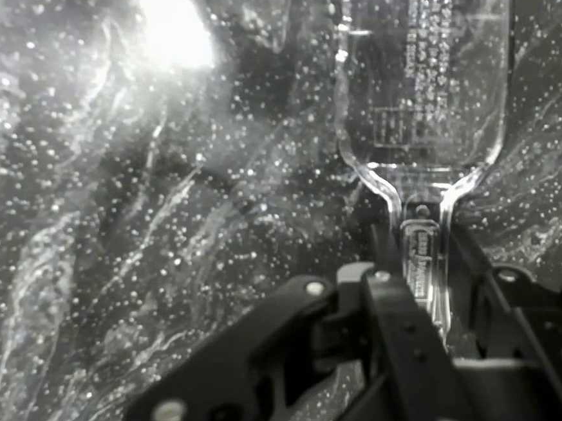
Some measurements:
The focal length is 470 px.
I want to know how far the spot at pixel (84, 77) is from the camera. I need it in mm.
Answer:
161 mm
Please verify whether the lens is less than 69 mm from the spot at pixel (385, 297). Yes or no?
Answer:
No
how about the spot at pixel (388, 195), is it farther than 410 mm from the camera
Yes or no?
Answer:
No
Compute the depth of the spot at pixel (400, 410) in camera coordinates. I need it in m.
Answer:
0.074 m
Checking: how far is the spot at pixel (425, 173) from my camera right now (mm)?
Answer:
164 mm
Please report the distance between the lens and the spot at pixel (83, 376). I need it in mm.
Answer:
195 mm
